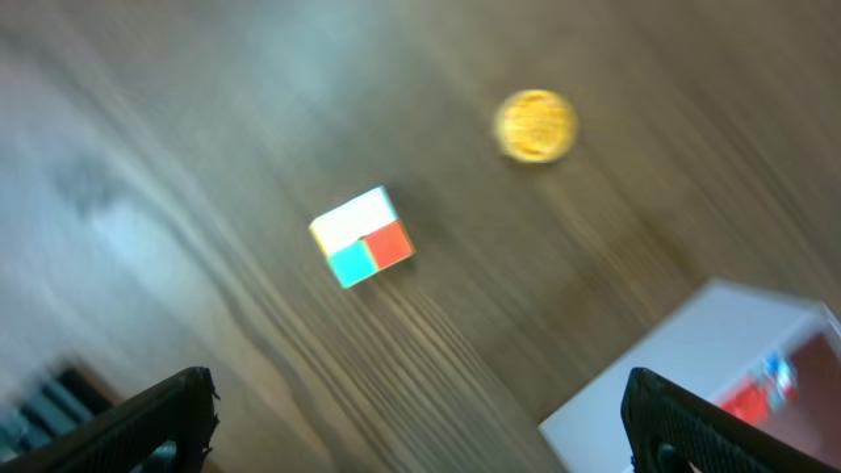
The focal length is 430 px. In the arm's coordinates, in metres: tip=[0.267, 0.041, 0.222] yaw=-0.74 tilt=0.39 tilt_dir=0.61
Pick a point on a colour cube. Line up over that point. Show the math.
Colour cube: pixel (360, 235)
Spot straight below the gripper: (394, 269)
Error right in the picture: about -0.022 m
Error up in the picture: about 0.022 m
Picture right, in the arm's axes = (cos(yaw), sin(yaw)) = (cos(-0.74), sin(-0.74)) = (0.738, -0.674)
Picture up, in the arm's axes = (-sin(yaw), cos(yaw)) = (0.674, 0.738)
Move = error right * picture right + error up * picture up = -0.022 * (0.738, -0.674) + 0.022 * (0.674, 0.738) = (-0.001, 0.031) m
New position = tip + move = (0.267, 0.041) + (-0.001, 0.031) = (0.266, 0.072) m
Length of the move = sqrt((-0.001)^2 + 0.031^2) = 0.031 m
Lined up to begin with (within 0.02 m)? 0.031 >= 0.02, so no
